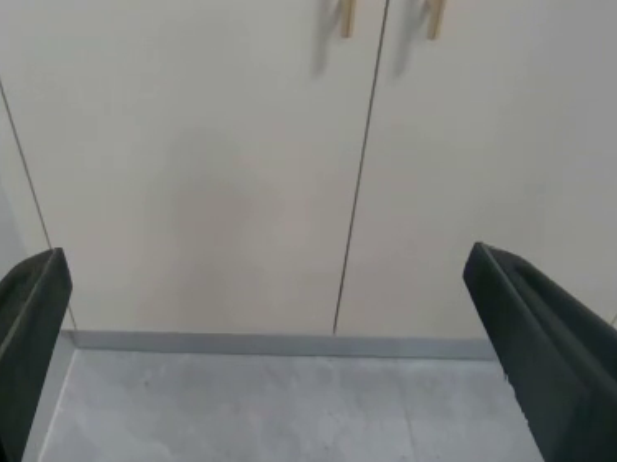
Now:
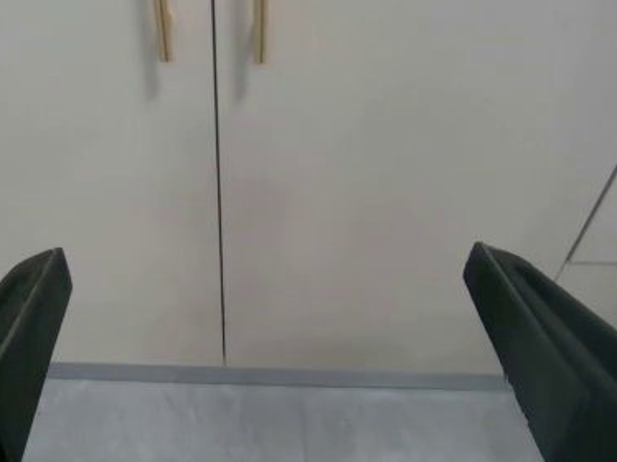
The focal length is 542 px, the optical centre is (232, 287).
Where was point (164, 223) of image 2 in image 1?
[313, 191]
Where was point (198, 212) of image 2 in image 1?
[348, 179]
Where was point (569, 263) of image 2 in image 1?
out of view
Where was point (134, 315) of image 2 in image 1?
[267, 282]
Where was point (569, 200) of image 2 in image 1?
out of view
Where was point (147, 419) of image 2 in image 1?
[252, 389]
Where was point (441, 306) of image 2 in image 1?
[556, 269]
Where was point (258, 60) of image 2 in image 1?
[430, 36]
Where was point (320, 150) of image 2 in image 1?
[471, 120]
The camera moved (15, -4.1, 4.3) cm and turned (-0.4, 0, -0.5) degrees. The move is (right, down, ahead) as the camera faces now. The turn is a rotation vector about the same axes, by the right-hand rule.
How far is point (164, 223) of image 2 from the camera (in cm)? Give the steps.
Match in image 1: (313, 191)
Lens distortion: small
Without the rotation = (313, 191) rotated by (0.4, 0, 0.5) degrees = (314, 188)
Shift in x = 314 - 164 = 150 px
Pixels from centre = 314 - 232 = 82 px
Depth = (focal length * move right - pixels from centre * move ahead) / shift = (542 * 15 - 82 * 4.3) / 150 = (8130 - 352.6) / 150 = 7777.4 / 150 = 51.8 cm
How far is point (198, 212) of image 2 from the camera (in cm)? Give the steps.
Match in image 1: (348, 179)
Lens distortion: small
Without the rotation = (348, 179) rotated by (0.4, 0, 0.5) degrees = (349, 176)
Shift in x = 349 - 198 = 151 px
Pixels from centre = 349 - 232 = 117 px
Depth = (focal length * move right - pixels from centre * move ahead) / shift = (542 * 15 - 117 * 4.3) / 151 = (8130 - 503.1) / 151 = 7626.9 / 151 = 50.5 cm
